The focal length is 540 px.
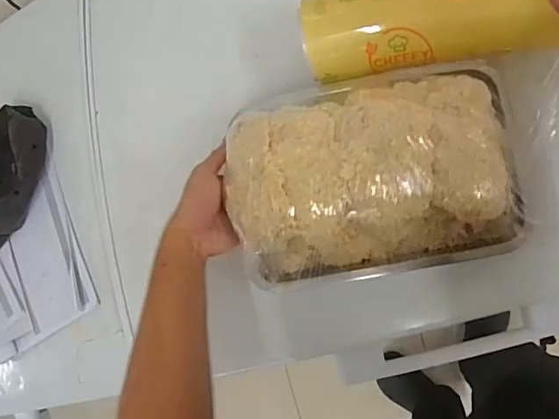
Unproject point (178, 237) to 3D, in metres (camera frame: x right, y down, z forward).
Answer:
(-0.101, 0.027, 0.525)

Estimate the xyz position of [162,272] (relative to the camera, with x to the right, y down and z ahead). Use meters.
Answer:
(-0.113, 0.058, 0.504)

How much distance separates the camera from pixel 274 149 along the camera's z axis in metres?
0.510

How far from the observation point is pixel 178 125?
704 millimetres

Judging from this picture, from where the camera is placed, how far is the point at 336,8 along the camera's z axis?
0.541 m

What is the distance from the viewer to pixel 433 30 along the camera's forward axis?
1.701 ft

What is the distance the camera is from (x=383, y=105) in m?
0.486

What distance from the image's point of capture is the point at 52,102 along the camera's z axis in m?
0.784

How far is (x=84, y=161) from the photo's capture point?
75.0 cm

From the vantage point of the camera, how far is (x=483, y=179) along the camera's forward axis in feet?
1.523

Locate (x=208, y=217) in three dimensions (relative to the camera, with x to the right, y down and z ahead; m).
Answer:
(-0.073, 0.008, 0.545)

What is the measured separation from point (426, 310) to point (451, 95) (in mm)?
239

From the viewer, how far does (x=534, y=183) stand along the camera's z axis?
54.7 cm

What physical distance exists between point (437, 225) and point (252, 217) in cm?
18.7
